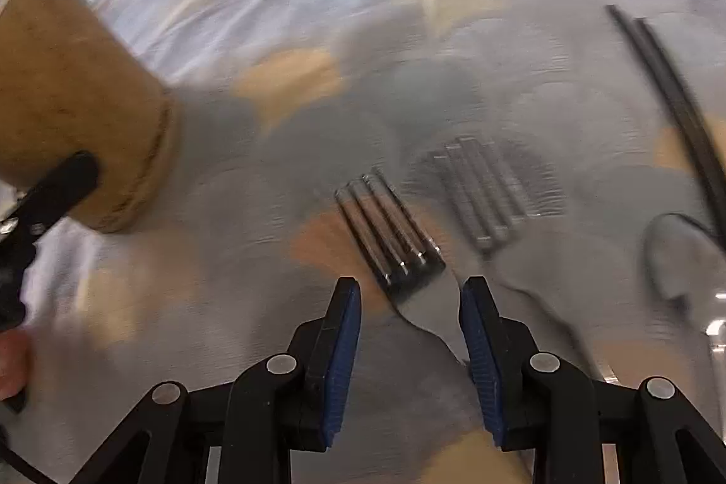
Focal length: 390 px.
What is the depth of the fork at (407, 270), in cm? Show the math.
Actual span ~ 2.4 cm
Opposite edges: (381, 289), (439, 250)
Span in pixels = sqrt((439 - 381)**2 + (289 - 250)**2) = 70 px
Depth = focal length * actual span / span in pixels = 390 * 2.4 / 70 = 13.4 cm
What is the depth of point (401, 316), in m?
0.126
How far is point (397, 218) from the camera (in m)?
0.139
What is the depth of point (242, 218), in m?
0.150
